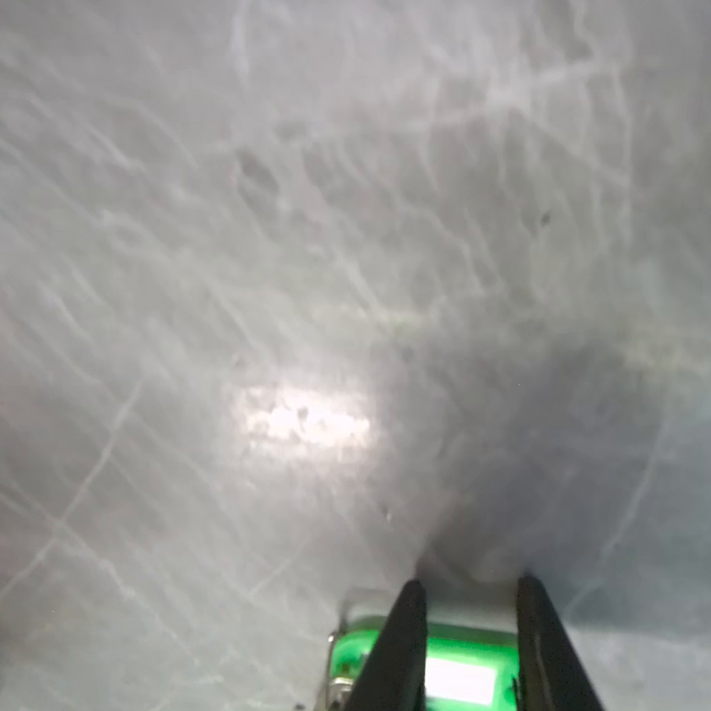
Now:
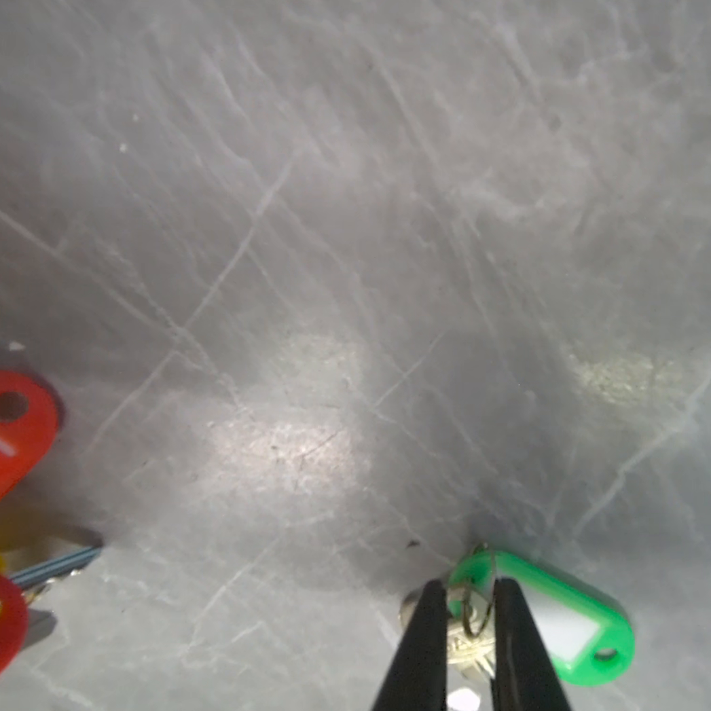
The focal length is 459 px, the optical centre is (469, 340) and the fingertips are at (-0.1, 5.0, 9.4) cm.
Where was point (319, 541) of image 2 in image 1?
[211, 698]
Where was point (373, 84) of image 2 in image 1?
[214, 313]
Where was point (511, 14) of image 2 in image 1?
[352, 249]
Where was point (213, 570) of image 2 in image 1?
out of view
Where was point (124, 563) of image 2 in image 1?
[37, 701]
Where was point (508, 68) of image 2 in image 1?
[354, 301]
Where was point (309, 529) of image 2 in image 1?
[200, 688]
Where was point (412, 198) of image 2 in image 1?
[265, 418]
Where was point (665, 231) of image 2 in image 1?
[533, 458]
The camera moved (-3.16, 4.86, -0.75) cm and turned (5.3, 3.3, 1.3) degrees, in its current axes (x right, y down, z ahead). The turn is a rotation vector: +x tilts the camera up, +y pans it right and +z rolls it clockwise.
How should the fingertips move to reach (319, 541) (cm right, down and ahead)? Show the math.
Match in image 1: (211, 698)
Lens distortion: small
With the camera's turn undone = (211, 698) rotated by (-5.3, -3.3, -1.3) degrees = (161, 794)
Shift in y = 794 - 541 = 253 px
Pixels from centre = 794 - 340 = 454 px
Depth = (focal length * move down - pixels from centre * move ahead) / shift = (459 * 4.86 - 454 * (-0.75)) / 253 = (2230.74 - (-340.5)) / 253 = 2571.24 / 253 = 10.2 cm
Right of the camera: about -3.3 cm
Down from the camera: about 4.2 cm
Offset = (right, down, depth) - fingertips = (-3.3, 4.2, 10.2) - (-0.1, 5.0, 9.4) = (-3.2, -0.8, 0.8) cm
Is that point where the fingertips would close? maybe
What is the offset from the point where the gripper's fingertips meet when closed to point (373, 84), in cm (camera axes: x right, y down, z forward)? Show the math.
Match in image 1: (214, 313)
Lens distortion: small
With the camera's turn undone = (214, 313) rotated by (-5.3, -3.3, -1.3) degrees = (178, 362)
Shift in y = 362 - 84 = 278 px
Pixels from centre = 362 - 340 = 22 px
Depth = (focal length * move down - pixels from centre * move ahead) / shift = (459 * 4.86 - 22 * (-0.75)) / 278 = (2230.74 - (-16.5)) / 278 = 2247.24 / 278 = 8.1 cm
Right of the camera: about -1.7 cm
Down from the camera: about -4.2 cm
Offset = (right, down, depth) - fingertips = (-1.7, -4.2, 8.1) - (-0.1, 5.0, 9.4) = (-1.6, -9.2, -1.3) cm
Is that point where the fingertips would close? no
